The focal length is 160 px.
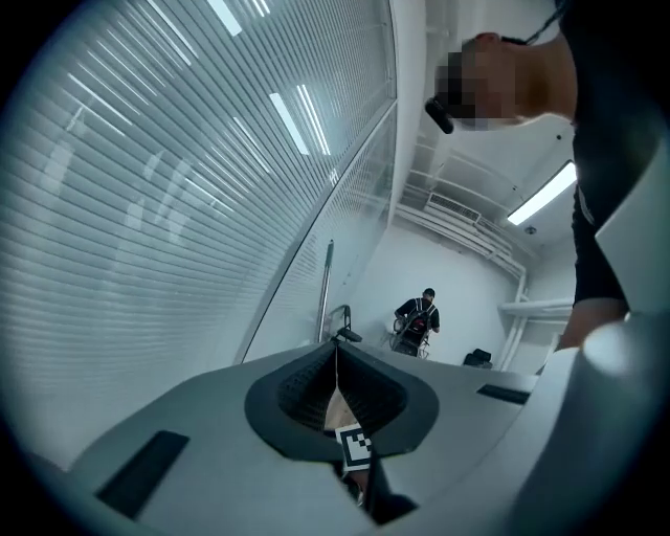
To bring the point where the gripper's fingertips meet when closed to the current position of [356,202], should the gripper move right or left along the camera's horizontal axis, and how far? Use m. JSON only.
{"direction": "right", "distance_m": 0.131}

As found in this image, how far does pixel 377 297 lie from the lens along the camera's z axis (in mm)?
2636

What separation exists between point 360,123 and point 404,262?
96.00 inches

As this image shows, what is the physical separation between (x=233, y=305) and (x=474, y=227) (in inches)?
120.78

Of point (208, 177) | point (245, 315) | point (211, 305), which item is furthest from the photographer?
point (245, 315)

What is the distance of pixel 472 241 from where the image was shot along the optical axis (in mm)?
2139

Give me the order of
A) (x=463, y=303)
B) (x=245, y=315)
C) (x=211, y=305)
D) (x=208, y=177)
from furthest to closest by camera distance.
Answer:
(x=463, y=303), (x=245, y=315), (x=211, y=305), (x=208, y=177)

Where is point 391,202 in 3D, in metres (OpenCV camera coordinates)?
(0.750, -0.855, 1.947)

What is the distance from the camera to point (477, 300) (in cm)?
230.1

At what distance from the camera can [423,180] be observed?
7.213ft

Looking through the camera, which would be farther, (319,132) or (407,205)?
(407,205)

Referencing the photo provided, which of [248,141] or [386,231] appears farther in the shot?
[386,231]

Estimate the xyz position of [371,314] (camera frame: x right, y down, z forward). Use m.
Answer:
(0.627, 0.817, 2.602)

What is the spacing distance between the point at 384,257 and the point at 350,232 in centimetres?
180.2

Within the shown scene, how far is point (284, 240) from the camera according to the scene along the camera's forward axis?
0.542m

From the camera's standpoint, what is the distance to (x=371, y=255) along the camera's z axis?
8.150 ft

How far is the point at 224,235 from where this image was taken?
335mm

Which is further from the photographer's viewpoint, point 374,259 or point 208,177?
point 374,259

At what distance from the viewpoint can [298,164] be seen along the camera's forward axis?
0.433 m

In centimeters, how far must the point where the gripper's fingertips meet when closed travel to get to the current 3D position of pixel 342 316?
255.5

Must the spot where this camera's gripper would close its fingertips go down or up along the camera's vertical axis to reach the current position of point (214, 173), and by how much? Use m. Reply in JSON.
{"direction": "up", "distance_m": 0.243}

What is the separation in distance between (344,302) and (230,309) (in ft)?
6.032

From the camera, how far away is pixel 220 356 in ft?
1.537

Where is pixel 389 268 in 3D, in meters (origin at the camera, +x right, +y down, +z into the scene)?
(0.973, 0.029, 2.682)

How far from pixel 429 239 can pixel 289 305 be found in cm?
282.9

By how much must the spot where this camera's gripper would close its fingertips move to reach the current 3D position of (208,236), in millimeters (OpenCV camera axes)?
(-291, -123, 189)

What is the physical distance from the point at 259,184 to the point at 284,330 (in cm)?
77.2
